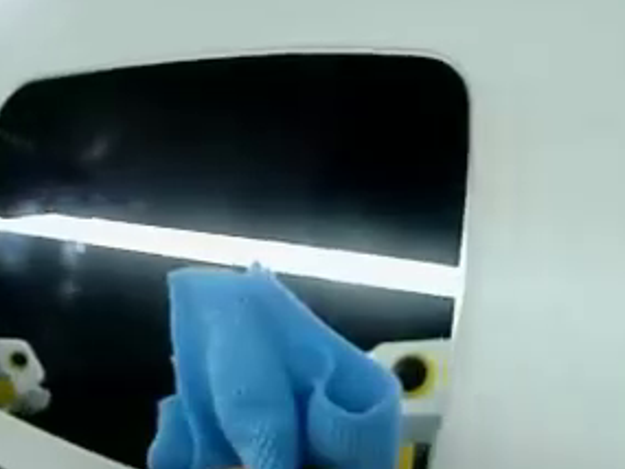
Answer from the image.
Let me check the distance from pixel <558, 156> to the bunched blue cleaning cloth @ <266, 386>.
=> ~12.1 cm.
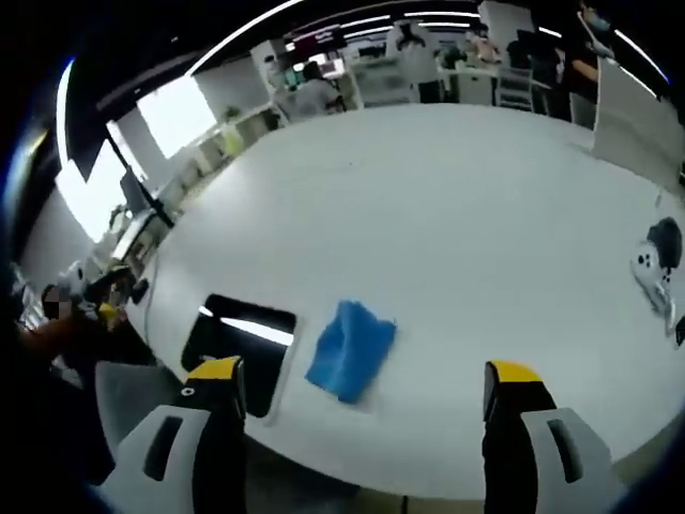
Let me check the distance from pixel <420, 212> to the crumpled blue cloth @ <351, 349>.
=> ~25.9 cm.
